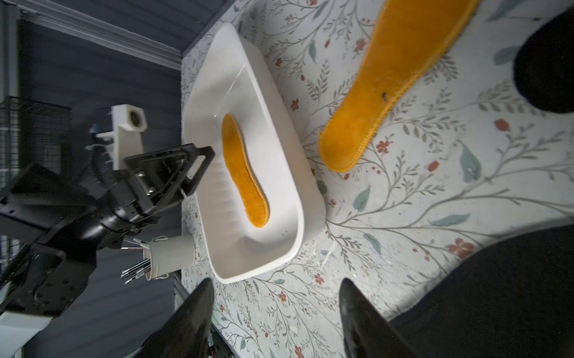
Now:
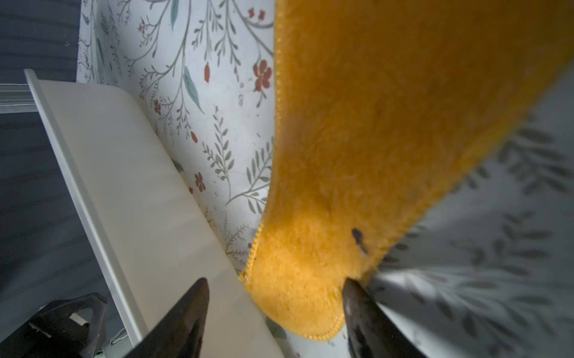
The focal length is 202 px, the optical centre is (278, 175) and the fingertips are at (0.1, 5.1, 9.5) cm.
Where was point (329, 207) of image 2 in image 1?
[376, 85]
